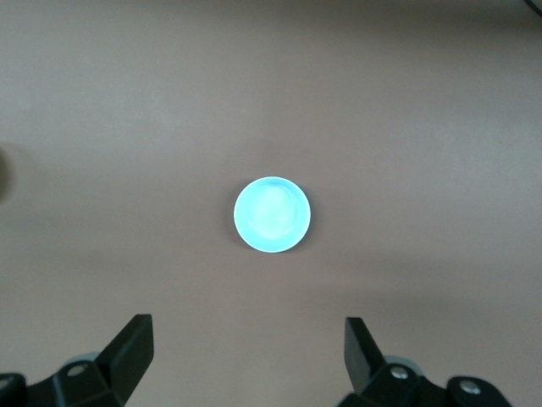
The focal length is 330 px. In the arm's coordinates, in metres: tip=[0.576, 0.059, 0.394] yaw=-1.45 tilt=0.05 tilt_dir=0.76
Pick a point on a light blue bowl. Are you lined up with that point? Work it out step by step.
Light blue bowl: pixel (272, 211)
Going straight down, the gripper lands at: (271, 222)
Offset right in the image ≈ 0.001 m
Offset up in the image ≈ 0.019 m
Image right, in the arm's axes = (cos(yaw), sin(yaw)) = (cos(-1.45), sin(-1.45)) = (0.121, -0.993)
Image up, in the arm's axes = (-sin(yaw), cos(yaw)) = (0.993, 0.121)
Move = offset right * image right + offset up * image up = 0.001 * (0.121, -0.993) + 0.019 * (0.993, 0.121) = (0.019, 0.001) m
Goal = tip + move = (0.576, 0.059) + (0.019, 0.001) = (0.595, 0.060) m
Distance to move = sqrt(0.019^2 + 0.001^2) = 0.019 m
Lined up (within 0.02 m)? 0.019 < 0.02, so yes
